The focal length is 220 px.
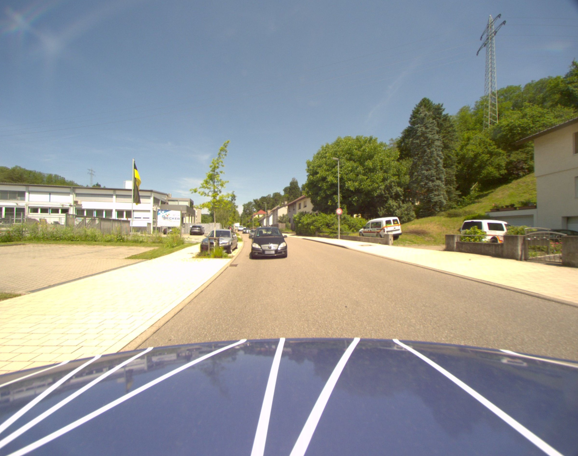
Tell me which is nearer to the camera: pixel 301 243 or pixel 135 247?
pixel 135 247

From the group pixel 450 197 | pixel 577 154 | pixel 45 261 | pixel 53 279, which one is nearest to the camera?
pixel 53 279

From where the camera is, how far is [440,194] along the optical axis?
80.3ft

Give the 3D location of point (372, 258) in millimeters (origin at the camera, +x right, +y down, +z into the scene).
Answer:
(4102, 1498, 10944)

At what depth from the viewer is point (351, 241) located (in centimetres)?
1972

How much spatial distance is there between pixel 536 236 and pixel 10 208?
55.4m

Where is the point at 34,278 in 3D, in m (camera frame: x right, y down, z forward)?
(-7.60, 1.52, 6.34)

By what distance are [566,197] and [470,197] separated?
43.2 feet

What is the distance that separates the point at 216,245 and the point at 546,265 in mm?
12566

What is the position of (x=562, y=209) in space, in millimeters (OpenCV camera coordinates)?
(16897, -1113, 14134)

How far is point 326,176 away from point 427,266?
22.5 m

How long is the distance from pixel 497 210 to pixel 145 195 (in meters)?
41.4

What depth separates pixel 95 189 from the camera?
31.3 metres

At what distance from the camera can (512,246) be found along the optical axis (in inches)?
326

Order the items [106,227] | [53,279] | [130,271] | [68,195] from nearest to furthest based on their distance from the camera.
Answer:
[53,279] → [130,271] → [106,227] → [68,195]

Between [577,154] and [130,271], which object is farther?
[577,154]

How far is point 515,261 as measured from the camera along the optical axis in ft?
26.8

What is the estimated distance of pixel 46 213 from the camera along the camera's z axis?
119 ft

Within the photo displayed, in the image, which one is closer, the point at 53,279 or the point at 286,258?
the point at 53,279

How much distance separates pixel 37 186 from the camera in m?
29.5

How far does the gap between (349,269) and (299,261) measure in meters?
2.75

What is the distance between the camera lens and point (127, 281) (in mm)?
6591

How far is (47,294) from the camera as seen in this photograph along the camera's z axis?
5203mm
